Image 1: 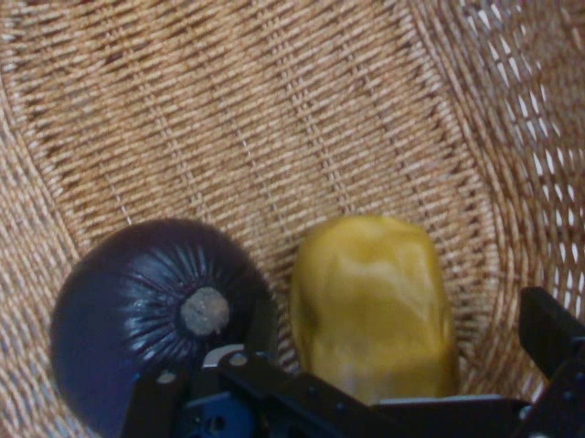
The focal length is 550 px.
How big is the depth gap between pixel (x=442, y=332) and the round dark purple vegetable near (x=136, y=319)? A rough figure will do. About 29 mm
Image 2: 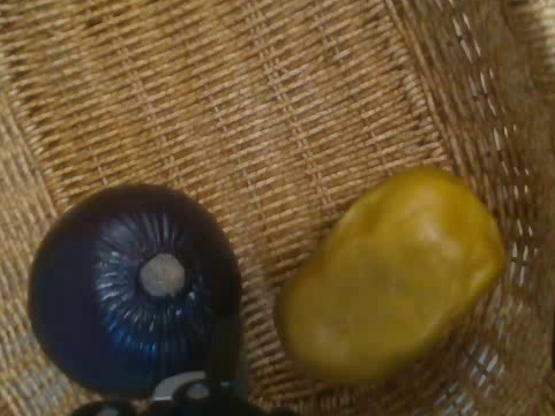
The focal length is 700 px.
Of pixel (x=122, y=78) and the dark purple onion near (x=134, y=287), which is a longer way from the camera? Pixel (x=122, y=78)
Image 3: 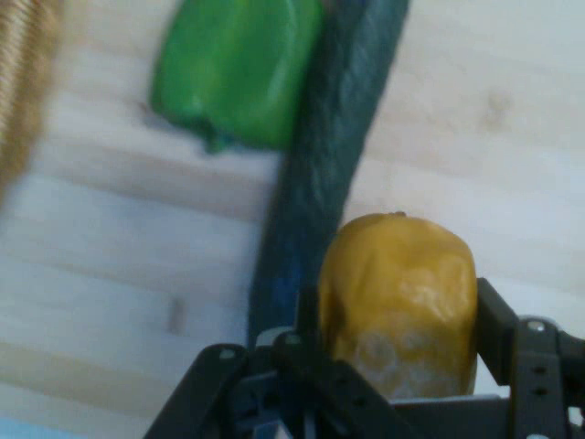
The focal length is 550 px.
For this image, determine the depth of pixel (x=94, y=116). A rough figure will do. About 287 mm
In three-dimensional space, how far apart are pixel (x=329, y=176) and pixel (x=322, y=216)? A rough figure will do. About 19 mm
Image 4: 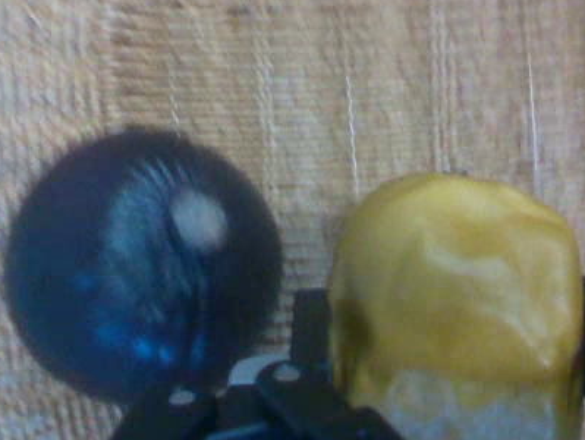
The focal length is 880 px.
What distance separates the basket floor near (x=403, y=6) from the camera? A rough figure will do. About 277 mm
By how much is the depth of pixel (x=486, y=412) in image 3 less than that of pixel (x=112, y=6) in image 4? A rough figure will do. 193 mm
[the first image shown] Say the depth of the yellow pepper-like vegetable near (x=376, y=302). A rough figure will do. About 197 mm
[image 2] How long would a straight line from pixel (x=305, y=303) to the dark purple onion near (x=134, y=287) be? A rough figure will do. About 70 mm
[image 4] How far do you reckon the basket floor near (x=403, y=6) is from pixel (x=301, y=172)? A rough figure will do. About 62 mm
